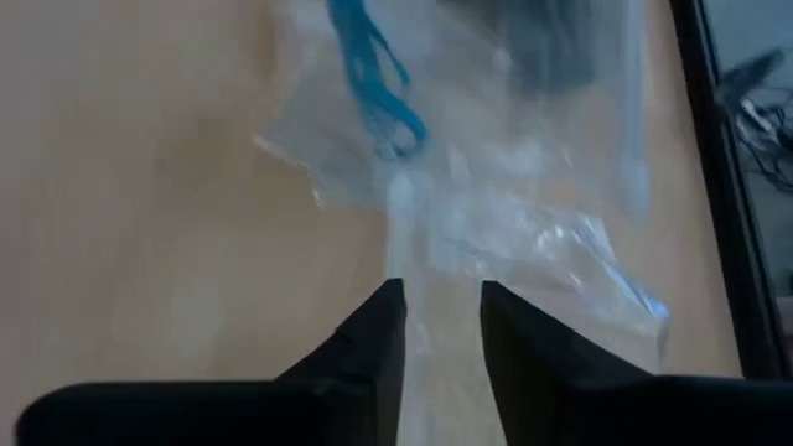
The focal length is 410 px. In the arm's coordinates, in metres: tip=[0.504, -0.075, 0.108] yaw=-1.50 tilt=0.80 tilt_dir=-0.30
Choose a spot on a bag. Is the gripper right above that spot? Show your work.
Bag: pixel (497, 186)
Going straight down, the gripper lands at: (348, 333)
Error right in the picture ≈ 0.091 m
Error up in the picture ≈ 0.093 m
Picture right, in the arm's axes = (cos(yaw), sin(yaw)) = (cos(-1.50), sin(-1.50)) = (0.071, -0.997)
Picture up, in the arm's axes = (-sin(yaw), cos(yaw)) = (0.997, 0.071)
Move = error right * picture right + error up * picture up = 0.091 * (0.071, -0.997) + 0.093 * (0.997, 0.071) = (0.099, -0.084) m
Target = tip + move = (0.504, -0.075) + (0.099, -0.084) = (0.603, -0.159) m
Distance to move = sqrt(0.099^2 + (-0.084)^2) = 0.130 m
Lined up (within 0.02 m)? 0.130 >= 0.02, so no
